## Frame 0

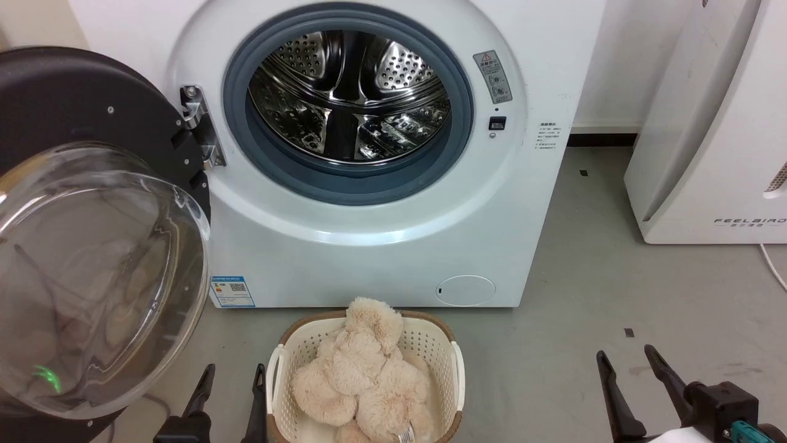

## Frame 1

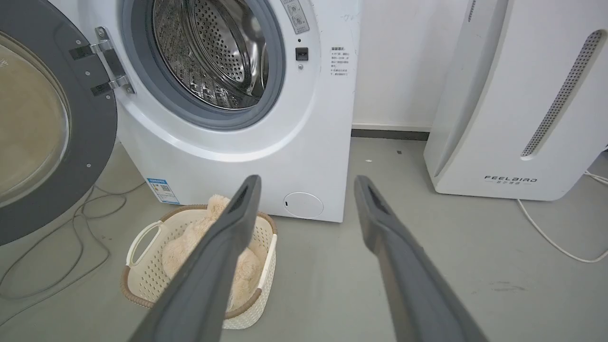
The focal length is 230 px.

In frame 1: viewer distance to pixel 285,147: 20.9 inches
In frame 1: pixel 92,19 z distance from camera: 17.4 inches
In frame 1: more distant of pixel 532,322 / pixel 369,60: pixel 369,60
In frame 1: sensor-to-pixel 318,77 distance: 16.6 inches
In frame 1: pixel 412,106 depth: 36.3 inches
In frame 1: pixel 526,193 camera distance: 27.2 inches
